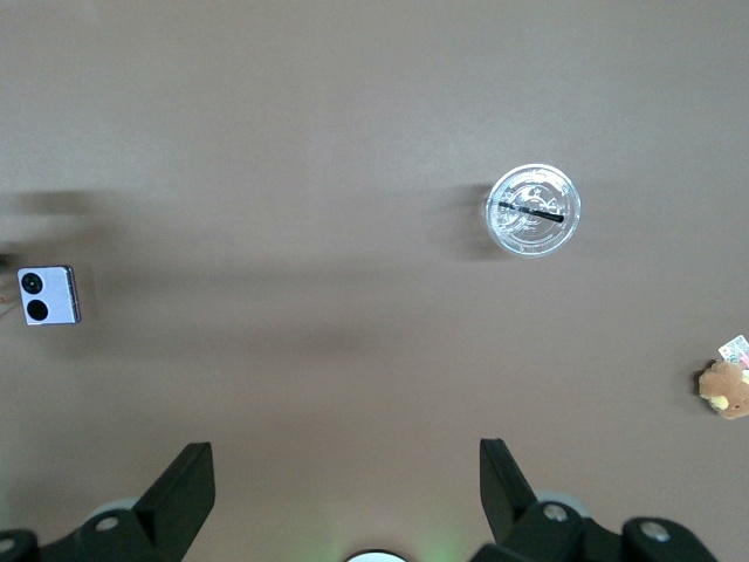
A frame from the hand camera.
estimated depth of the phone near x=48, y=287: 64.7 centimetres
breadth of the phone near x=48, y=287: 8.0 centimetres
